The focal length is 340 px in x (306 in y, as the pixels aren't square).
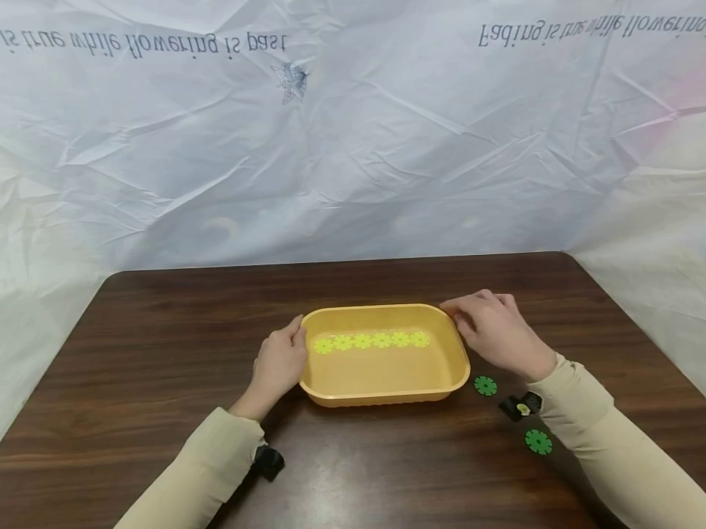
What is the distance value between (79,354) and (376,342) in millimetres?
491

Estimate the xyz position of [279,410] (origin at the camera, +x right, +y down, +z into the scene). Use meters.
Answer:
(-0.106, 0.235, 0.492)

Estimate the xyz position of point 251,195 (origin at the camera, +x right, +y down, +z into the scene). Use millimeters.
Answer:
(-171, -128, 568)

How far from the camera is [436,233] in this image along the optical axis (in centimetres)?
68.8

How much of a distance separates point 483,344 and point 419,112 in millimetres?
355

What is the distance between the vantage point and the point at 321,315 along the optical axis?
0.575 m

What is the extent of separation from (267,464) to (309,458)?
5.4cm

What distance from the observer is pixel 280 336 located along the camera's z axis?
462mm

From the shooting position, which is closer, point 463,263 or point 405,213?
point 405,213

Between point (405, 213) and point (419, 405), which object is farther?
point (405, 213)

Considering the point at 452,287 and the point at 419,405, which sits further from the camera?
the point at 452,287

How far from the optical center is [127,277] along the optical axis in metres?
0.691

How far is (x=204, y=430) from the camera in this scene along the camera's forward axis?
37.5 centimetres

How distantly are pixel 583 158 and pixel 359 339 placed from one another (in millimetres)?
498

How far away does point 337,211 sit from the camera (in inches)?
23.62

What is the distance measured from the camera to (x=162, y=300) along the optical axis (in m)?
0.640

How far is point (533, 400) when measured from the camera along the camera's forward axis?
39.5cm

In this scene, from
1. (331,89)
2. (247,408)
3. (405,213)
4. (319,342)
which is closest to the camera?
(247,408)

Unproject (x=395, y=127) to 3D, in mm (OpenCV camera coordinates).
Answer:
(61, -220, 490)

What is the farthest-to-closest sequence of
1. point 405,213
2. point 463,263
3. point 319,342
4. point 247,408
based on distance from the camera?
point 463,263 > point 405,213 > point 319,342 > point 247,408

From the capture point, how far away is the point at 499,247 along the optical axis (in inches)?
29.49

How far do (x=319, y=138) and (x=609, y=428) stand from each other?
0.533 metres

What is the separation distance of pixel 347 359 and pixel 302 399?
96 mm
